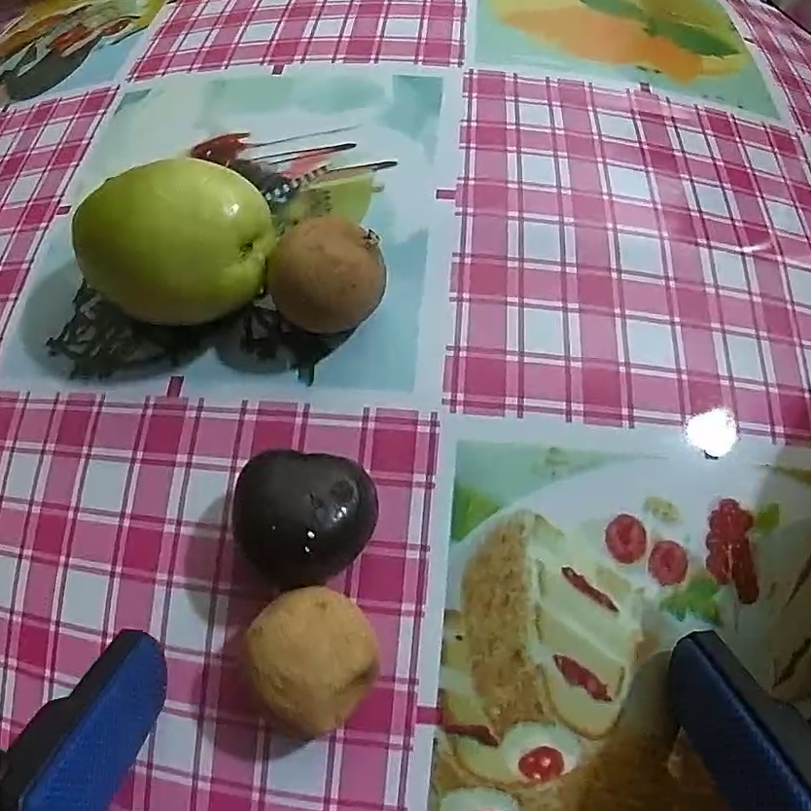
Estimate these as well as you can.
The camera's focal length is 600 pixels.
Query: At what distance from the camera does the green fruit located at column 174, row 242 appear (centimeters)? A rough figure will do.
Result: 11 centimeters or so.
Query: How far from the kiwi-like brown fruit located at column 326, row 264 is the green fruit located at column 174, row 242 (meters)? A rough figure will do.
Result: It's about 0.03 meters.
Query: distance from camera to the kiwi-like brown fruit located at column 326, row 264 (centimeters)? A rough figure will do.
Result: It's 11 centimeters away.
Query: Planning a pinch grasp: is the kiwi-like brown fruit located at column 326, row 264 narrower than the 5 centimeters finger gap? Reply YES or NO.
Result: YES
